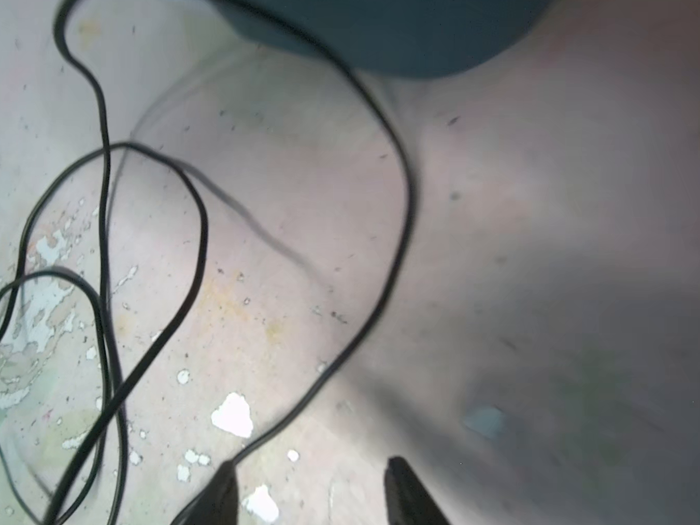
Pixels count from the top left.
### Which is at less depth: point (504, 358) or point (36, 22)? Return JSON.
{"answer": "point (504, 358)"}

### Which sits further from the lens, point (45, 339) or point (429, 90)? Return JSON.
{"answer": "point (45, 339)"}

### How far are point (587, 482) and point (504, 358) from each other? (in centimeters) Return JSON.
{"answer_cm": 4.0}

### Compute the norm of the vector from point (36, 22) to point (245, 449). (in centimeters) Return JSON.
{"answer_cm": 29.4}

